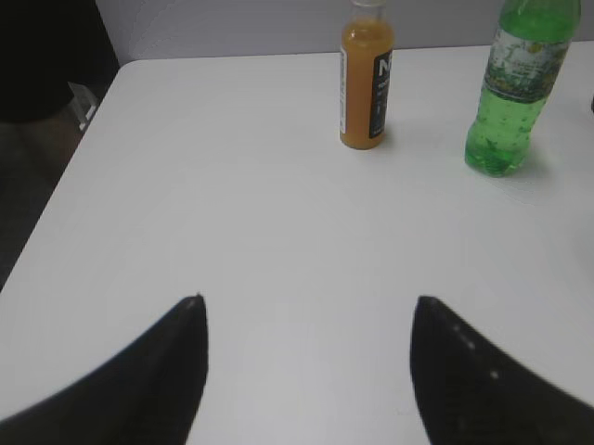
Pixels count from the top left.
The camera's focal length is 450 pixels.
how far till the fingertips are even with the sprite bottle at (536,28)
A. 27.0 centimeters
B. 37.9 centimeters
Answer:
A
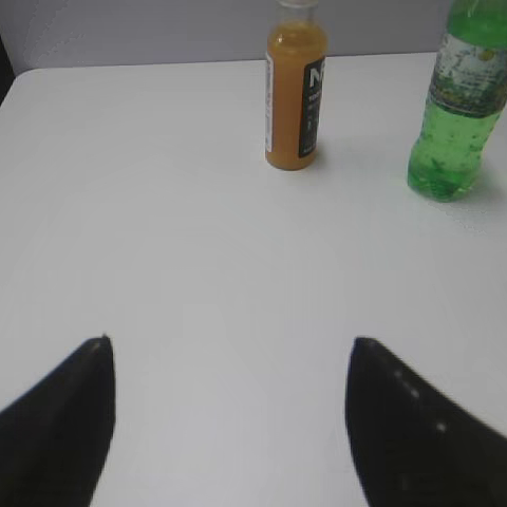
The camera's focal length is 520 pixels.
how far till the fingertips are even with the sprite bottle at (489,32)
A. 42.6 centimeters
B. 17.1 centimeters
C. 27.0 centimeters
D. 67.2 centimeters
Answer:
C
